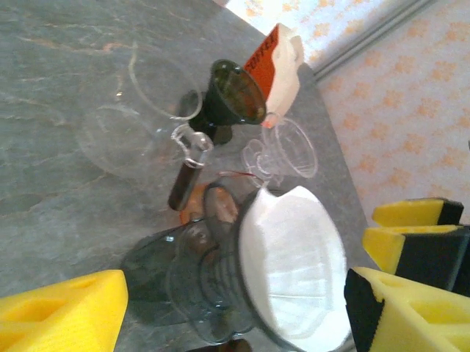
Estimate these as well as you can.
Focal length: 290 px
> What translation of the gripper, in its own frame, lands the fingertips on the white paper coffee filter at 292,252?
Right: 1.7 in, then down: 3.0 in, then forward: 4.1 in
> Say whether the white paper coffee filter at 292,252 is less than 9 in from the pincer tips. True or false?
True
